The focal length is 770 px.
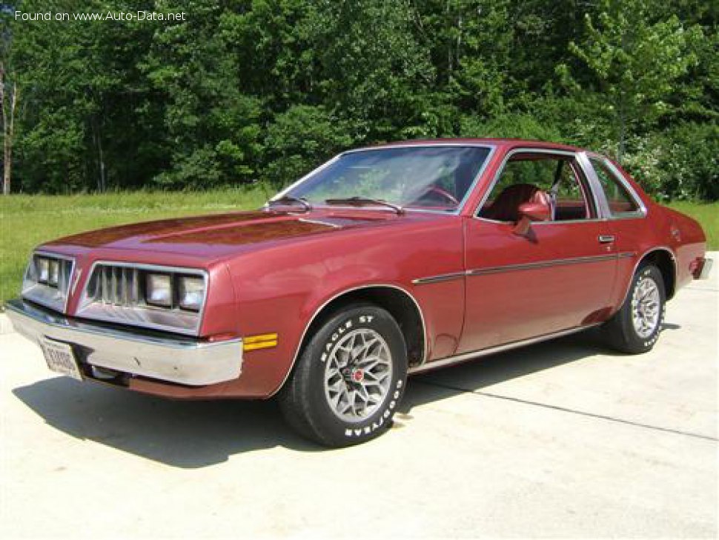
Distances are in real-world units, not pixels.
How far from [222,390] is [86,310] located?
2.80ft

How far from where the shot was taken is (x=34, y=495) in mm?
3439

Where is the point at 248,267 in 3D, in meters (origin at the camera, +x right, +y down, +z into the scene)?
(-0.51, -0.01, 3.53)

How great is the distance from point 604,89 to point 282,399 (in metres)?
25.6

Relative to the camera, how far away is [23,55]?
4775 centimetres

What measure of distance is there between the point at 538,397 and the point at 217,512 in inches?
95.6

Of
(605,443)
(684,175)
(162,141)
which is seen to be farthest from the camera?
(162,141)

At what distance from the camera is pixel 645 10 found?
25.9 m

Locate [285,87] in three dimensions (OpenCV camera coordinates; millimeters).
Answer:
(-4051, -10016, 42531)

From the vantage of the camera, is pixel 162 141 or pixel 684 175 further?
pixel 162 141

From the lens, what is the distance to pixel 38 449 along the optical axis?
4.00 meters

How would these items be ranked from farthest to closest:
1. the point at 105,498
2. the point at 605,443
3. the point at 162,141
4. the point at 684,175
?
1. the point at 162,141
2. the point at 684,175
3. the point at 605,443
4. the point at 105,498

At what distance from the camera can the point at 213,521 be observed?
319cm

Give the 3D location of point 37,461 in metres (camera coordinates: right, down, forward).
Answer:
(-1.60, 0.95, 3.84)

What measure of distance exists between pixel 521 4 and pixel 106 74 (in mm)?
22542

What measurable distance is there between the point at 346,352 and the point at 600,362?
2.70 m

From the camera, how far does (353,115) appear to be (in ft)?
122

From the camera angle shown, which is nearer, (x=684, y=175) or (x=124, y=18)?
(x=684, y=175)

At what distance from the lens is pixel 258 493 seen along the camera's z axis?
11.3 ft

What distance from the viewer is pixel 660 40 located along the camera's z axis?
2519 cm

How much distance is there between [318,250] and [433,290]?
2.66ft

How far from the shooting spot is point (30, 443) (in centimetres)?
409

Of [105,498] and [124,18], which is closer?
[105,498]
